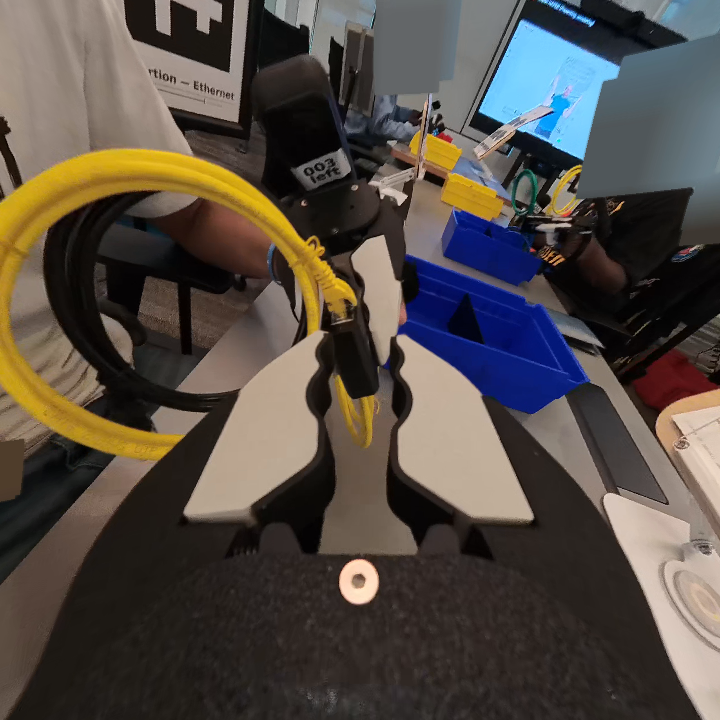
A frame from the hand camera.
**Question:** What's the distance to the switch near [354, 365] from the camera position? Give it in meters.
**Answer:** 0.177 meters

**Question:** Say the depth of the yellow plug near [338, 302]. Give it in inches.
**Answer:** 6.7 inches

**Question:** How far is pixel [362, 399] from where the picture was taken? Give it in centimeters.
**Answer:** 20.8 centimeters

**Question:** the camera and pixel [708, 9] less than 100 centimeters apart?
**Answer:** no

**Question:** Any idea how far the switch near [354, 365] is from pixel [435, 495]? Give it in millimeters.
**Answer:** 116 millimeters

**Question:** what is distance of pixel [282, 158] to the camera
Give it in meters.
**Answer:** 0.212 meters

